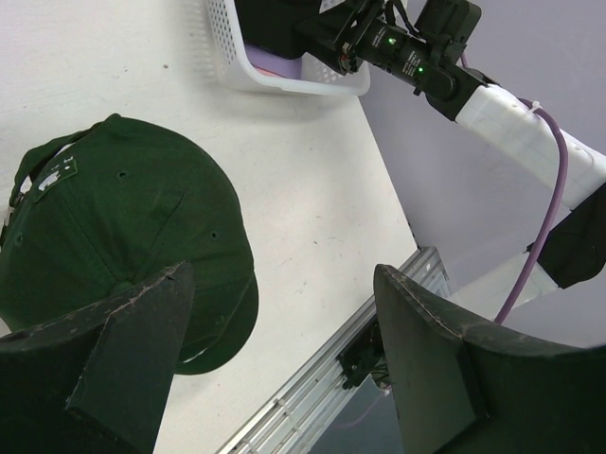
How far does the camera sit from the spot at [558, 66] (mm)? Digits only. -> 579
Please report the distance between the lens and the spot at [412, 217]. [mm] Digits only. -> 873
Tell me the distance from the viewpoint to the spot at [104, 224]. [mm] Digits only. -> 212
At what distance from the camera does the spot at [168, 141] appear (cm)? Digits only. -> 26.6
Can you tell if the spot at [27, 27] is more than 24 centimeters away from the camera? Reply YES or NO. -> YES
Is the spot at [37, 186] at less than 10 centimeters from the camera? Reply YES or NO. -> NO
